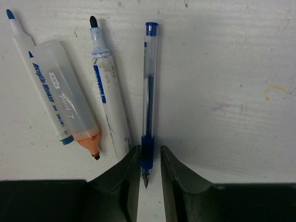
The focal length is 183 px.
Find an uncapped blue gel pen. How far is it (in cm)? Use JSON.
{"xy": [149, 92], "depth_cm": 13.3}
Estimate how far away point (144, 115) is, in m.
0.141
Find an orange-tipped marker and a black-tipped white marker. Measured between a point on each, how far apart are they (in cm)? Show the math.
Orange-tipped marker: pixel (65, 104), depth ≈ 14.1 cm
Black-tipped white marker: pixel (109, 104), depth ≈ 13.6 cm
Gap in the image plane ≈ 3.6 cm
Depth gap = 14.1 - 13.6 = 0.5 cm
Distance = √(gap in the image plane² + depth gap²) = √(3.6² + 0.5²) = 3.6 cm
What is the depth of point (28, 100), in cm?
16.4
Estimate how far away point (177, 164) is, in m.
0.100
